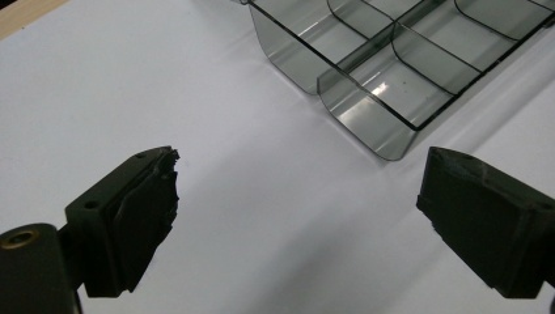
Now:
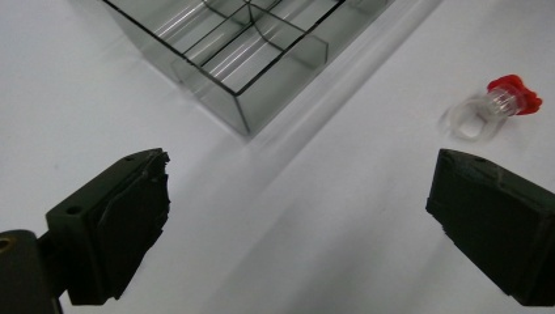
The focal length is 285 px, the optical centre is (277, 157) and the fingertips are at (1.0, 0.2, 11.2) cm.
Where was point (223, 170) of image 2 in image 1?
[358, 192]
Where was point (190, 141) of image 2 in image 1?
[322, 158]
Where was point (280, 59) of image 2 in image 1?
[459, 97]
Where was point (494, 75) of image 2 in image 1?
out of view
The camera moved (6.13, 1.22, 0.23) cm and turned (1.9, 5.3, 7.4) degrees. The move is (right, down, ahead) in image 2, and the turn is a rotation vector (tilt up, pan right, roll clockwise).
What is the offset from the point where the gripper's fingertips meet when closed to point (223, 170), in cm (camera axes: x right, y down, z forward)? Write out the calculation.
Match in image 1: (358, 192)
Lens distortion: small
Corrected for the turn = (358, 192) rotated by (-1.9, -5.3, -7.4) degrees = (335, 192)
Disparity in x = 335 - 223 = 112 px
Pixels from centre = 335 - 277 = 58 px
Depth = (focal length × move right - pixels from centre × move ahead) / disparity = (285 × 6.13 - 58 × 0.23) / 112 = (1747.05 - 13.34) / 112 = 1733.71 / 112 = 15.5 cm
Right of the camera = (x - centre x) × depth / focal length = (223 - 277) × 15.5 / 285 = -2.9 cm
Down from the camera = (y - centre y) × depth / focal length = (170 - 157) × 15.5 / 285 = 0.7 cm
Offset = (right, down, depth) - fingertips = (-2.9, 0.7, 15.5) - (1.0, 0.2, 11.2) = (-3.9, 0.5, 4.3) cm
Between the fingers? no
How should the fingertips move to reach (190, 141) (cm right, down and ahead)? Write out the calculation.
Match in image 1: (322, 158)
Lens distortion: small
Corrected for the turn = (322, 158) rotated by (-1.9, -5.3, -7.4) degrees = (296, 163)
Disparity in x = 296 - 190 = 106 px
Pixels from centre = 296 - 277 = 19 px
Depth = (focal length × move right - pixels from centre × move ahead) / disparity = (285 × 6.13 - 19 × 0.23) / 106 = (1747.05 - 4.37) / 106 = 1742.68 / 106 = 16.4 cm
Right of the camera = (x - centre x) × depth / focal length = (190 - 277) × 16.4 / 285 = -5.0 cm
Down from the camera = (y - centre y) × depth / focal length = (141 - 157) × 16.4 / 285 = -0.9 cm
Offset = (right, down, depth) - fingertips = (-5.0, -0.9, 16.4) - (1.0, 0.2, 11.2) = (-6.0, -1.1, 5.2) cm
Between the fingers? no
